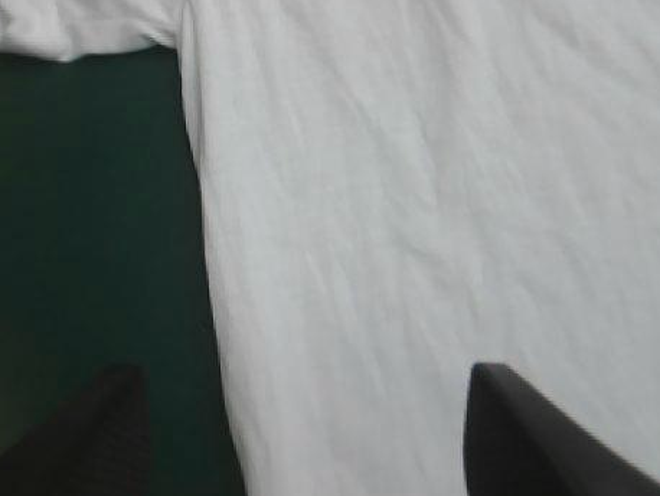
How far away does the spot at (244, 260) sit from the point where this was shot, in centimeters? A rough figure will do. About 24 cm.
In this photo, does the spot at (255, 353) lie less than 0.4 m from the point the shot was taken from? Yes.
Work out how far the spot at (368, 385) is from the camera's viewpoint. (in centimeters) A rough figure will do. About 23 cm.
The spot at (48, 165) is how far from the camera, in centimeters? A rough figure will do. About 25 cm.
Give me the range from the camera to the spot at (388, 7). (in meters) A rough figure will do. About 0.27 m.
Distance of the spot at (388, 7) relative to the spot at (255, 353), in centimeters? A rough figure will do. About 14 cm.
